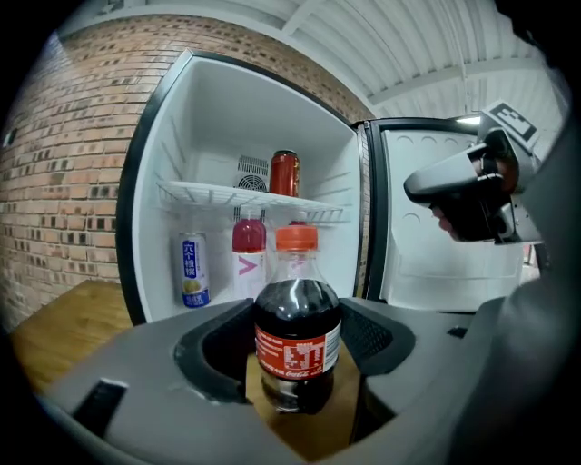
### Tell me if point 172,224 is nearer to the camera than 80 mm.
no

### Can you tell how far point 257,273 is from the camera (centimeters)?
Maybe 23 cm.

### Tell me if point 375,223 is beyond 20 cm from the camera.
yes

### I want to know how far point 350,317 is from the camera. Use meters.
Around 0.09 m.

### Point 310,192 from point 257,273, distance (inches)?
Somewhere around 12 in.

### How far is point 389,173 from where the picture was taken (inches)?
The depth is 10 in.

